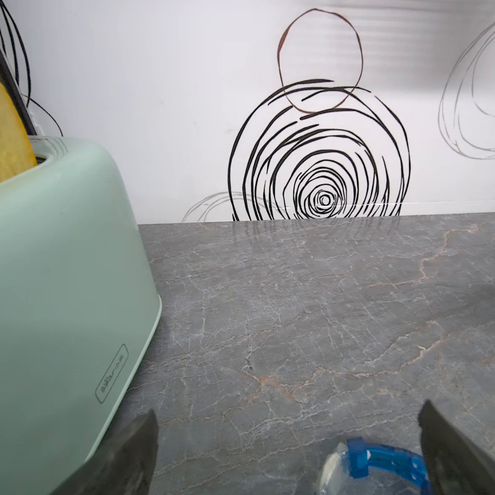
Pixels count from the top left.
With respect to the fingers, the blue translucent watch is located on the right.
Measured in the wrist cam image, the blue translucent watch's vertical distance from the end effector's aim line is 9.9 cm down.
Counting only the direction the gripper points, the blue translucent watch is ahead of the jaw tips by 5.0 cm.
